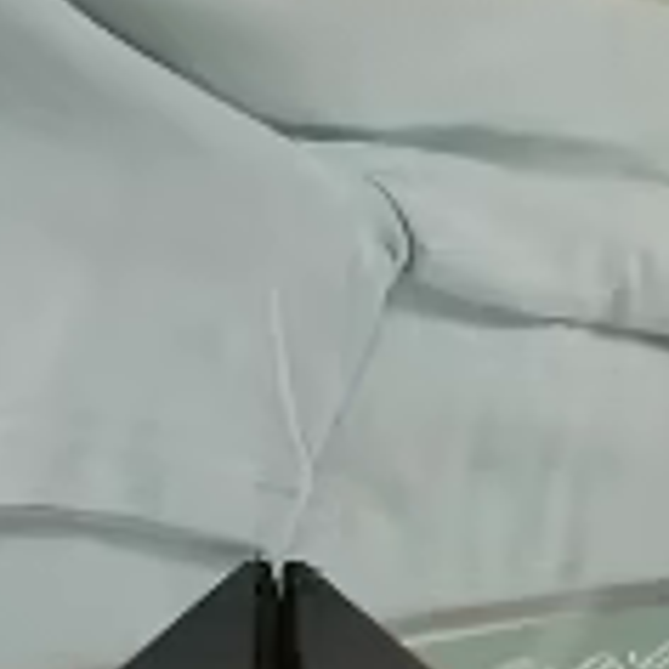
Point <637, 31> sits 0.40 m from the camera.
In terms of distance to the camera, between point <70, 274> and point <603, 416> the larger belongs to point <603, 416>.
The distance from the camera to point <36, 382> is 0.30 m.
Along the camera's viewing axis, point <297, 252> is 0.34 m out.
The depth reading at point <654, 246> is 0.41 m.
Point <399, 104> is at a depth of 0.35 m.
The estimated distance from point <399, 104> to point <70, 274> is 0.10 m.
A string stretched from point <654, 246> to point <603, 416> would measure 0.05 m.
